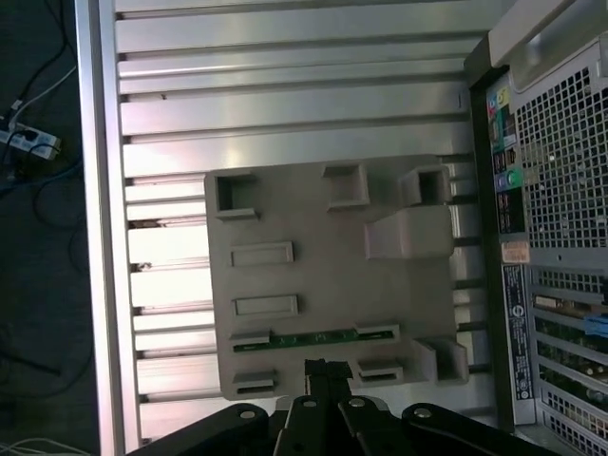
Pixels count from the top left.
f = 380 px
(1) Estimate, in the real 3D scene, the distance from the surface at <37, 397> to the surface at <122, 95>. Report lengths in cm. Return JSON.
Solution: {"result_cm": 118.2}
(2) i need the depth for the surface at <511, 40>
Report lengths in cm. Return JSON.
Solution: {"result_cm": 27.3}
(3) Where along the depth axis is the surface at <519, 213>, counting from the camera? Report lengths in cm. Return JSON.
Solution: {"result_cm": 30.3}
(4) what is distance of the surface at <493, 63> to the camera
Report lengths in cm. Return JSON.
Solution: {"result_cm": 29.7}
(5) ok so the surface at <37, 397> and the surface at <493, 421>, which one is further away from the camera in this shot
Return JSON.
Solution: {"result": "surface at <37, 397>"}
(6) how far away is the surface at <122, 95> from the camera in this shot
Report lengths in cm. Return JSON.
Solution: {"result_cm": 35.1}
(7) Any idea how far the surface at <511, 40> is from the surface at <493, 63>? Report lengths in cm. Return JSON.
Solution: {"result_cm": 2.5}
(8) How far does the camera sit from the surface at <358, 331>? Report lengths in cm. Return JSON.
Solution: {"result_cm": 31.7}
